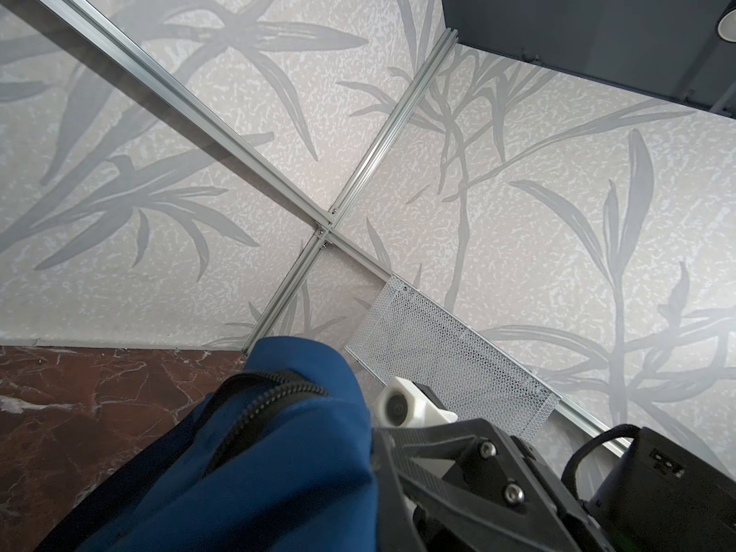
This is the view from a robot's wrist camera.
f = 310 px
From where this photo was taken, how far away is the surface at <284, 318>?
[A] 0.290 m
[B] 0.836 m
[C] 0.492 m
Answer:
[B]
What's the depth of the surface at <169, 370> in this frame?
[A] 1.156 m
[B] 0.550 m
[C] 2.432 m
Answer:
[B]
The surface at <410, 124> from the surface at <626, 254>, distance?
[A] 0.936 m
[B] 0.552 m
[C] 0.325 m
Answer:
[B]
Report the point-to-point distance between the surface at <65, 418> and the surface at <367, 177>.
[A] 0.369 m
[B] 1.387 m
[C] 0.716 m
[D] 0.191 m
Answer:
[C]
